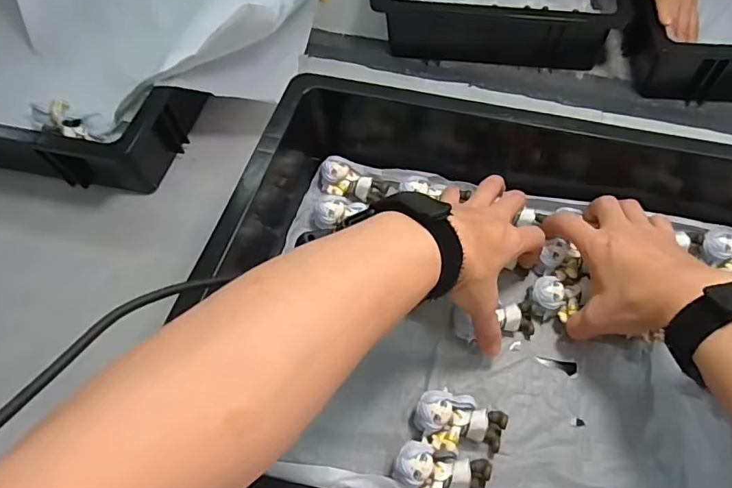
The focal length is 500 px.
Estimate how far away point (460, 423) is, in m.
0.335
